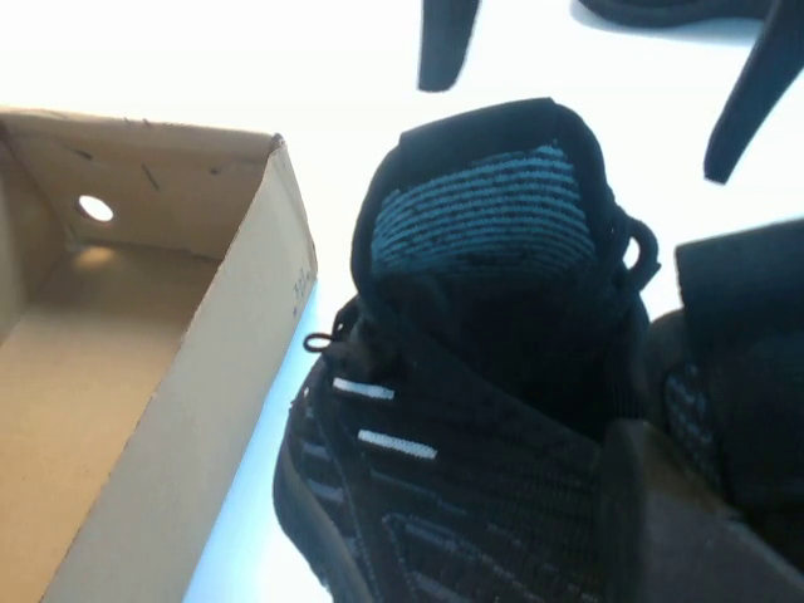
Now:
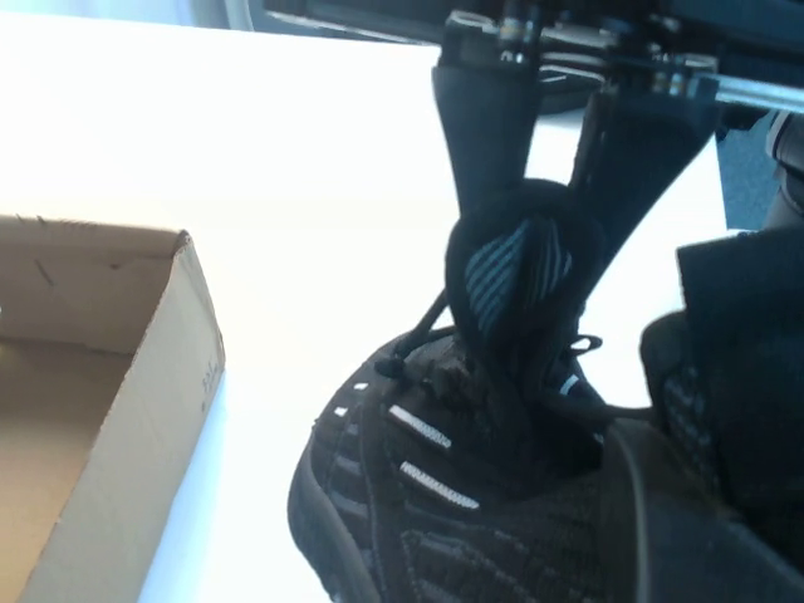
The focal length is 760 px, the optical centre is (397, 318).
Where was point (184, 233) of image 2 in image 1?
[277, 136]
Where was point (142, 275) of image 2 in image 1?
[239, 180]
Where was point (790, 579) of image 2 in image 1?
on the gripper
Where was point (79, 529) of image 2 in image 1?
[172, 406]
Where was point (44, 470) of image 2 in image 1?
[149, 363]
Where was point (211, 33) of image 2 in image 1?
out of view
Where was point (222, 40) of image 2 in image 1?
out of view
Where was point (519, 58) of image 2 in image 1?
moved
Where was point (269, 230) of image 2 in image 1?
[365, 146]
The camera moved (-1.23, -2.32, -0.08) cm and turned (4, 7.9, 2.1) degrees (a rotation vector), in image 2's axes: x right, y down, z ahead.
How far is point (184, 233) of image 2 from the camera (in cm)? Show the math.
In image 1: (277, 136)
Lens distortion: small
With the camera's turn undone = (277, 136) rotated by (-4, -7.9, -2.1) degrees = (163, 193)
Parallax in y = 193 - 233 = -40 px
Pixels from centre = 193 - 318 = -125 px
Depth = (focal length * move down - pixels from centre * move ahead) / parallax = (760 * (-2.32) - (-125) * (-0.08)) / (-40) = (-1763.2 - 10) / (-40) = -1773.2 / (-40) = 44.3 cm
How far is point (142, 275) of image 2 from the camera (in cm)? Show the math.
In image 1: (239, 180)
Lens distortion: small
With the camera's turn undone = (239, 180) rotated by (-4, -7.9, -2.1) degrees = (124, 238)
Parallax in y = 238 - 275 = -37 px
Pixels from centre = 238 - 318 = -80 px
Depth = (focal length * move down - pixels from centre * move ahead) / parallax = (760 * (-2.32) - (-80) * (-0.08)) / (-37) = (-1763.2 - 6.4) / (-37) = -1769.6 / (-37) = 47.8 cm
